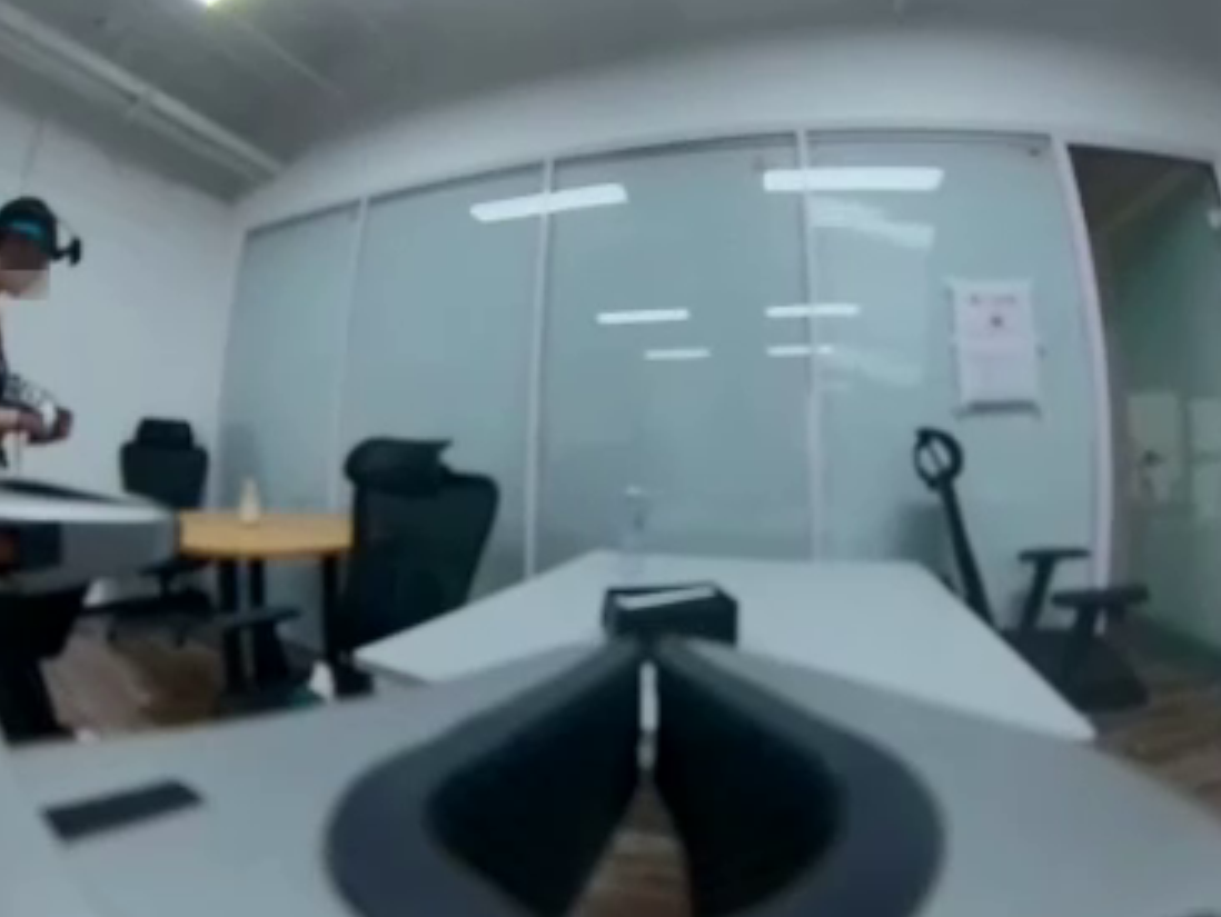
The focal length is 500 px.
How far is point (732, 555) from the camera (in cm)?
174.8
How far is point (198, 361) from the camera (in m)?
2.50
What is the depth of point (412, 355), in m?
2.18
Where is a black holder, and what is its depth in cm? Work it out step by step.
Location: (668, 611)
Edges: (602, 611), (738, 611)
Apparent size = 738 - 602 = 136 px
Actual size ≈ 21.7 cm
Distance = focal length × actual size / apparent size = 500 × 21.7 / 136 = 79.8 cm
